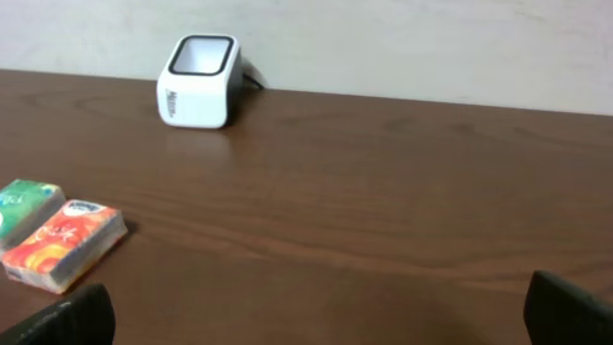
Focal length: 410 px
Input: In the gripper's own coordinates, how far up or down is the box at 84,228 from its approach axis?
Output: It's 9.8 cm down.
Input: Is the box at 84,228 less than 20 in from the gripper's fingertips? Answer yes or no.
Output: yes
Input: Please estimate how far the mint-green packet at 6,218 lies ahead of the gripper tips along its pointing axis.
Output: 19.8 cm from the fingertips.
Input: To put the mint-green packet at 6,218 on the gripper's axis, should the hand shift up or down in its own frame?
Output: Shift down.
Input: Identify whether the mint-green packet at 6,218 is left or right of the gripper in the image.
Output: The answer is left.
